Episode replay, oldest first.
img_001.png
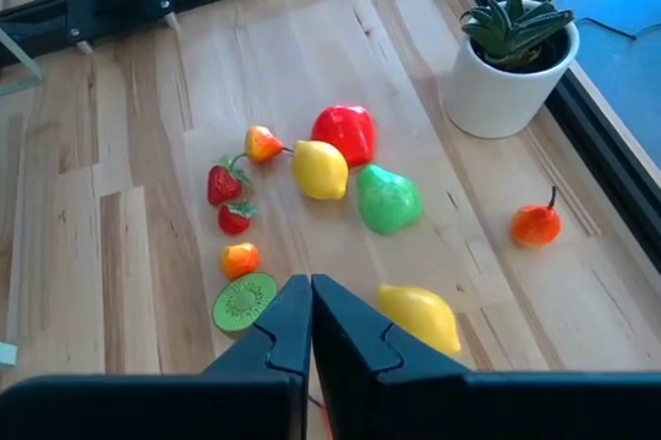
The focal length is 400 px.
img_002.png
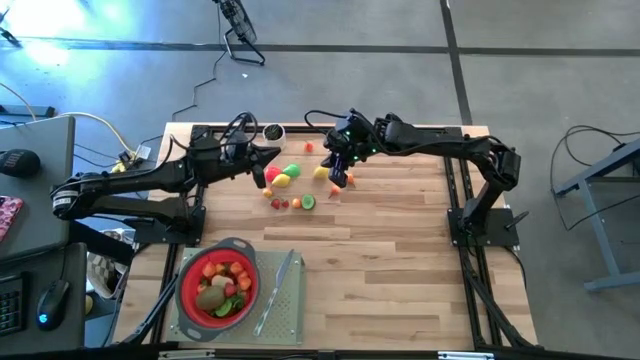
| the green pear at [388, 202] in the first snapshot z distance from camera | 30.7 centimetres |
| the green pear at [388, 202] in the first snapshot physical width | 4.8 centimetres |
